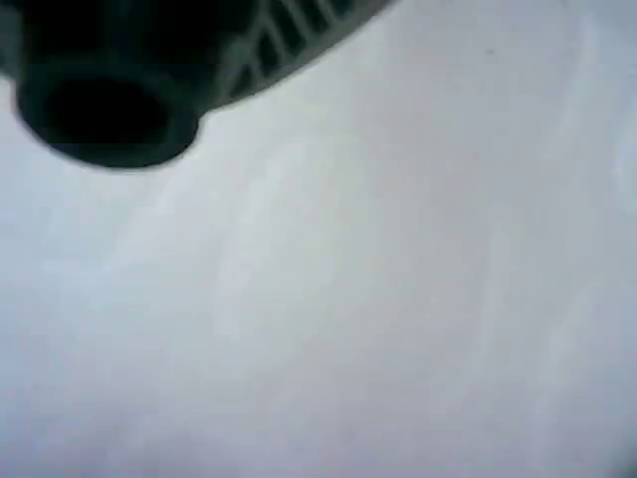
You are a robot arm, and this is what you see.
Operator: Guess how far point (613, 102) is from the lens. Use cm. Digits only.
Robot: 18.3
Operator: Guess how far point (72, 275) is from the lens. Use cm. Digits only.
Robot: 22.0
Operator: Guess how far point (375, 65) is from the lens. Use cm. Digits only.
Robot: 18.1
Operator: Guess how far point (439, 463) is from the lens. Use cm. Digits only.
Robot: 25.8
Operator: Guess how far point (529, 270) is from the lens. Use cm. Digits only.
Robot: 21.2
Operator: Guess how far point (583, 55) is from the lens. Use cm. Digits only.
Robot: 17.7
